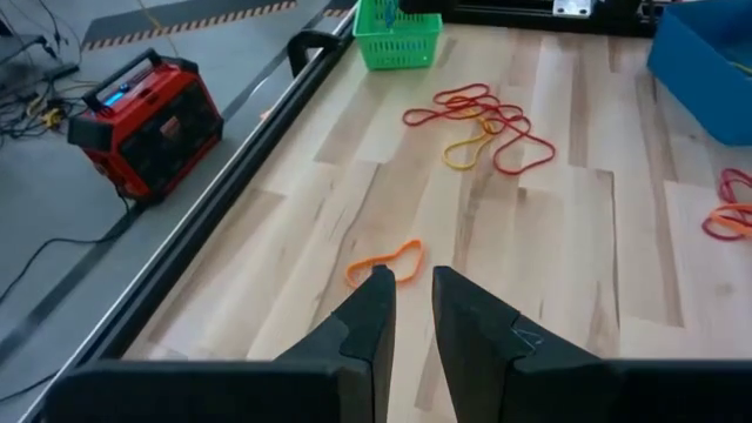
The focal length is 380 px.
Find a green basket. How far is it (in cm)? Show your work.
Position in the image: (397, 47)
Edges: (354, 35), (437, 35)
Size in the image = 437 - 354 = 83 px
Real size: about 10.5 cm
Distance from the camera = focal length * real size / size in the image = 380 * 10.5 / 83 = 48.1 cm
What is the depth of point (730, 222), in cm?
32.6
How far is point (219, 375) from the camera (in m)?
0.04
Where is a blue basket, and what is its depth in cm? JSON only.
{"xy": [685, 34], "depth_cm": 40.8}
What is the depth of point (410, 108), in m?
0.46
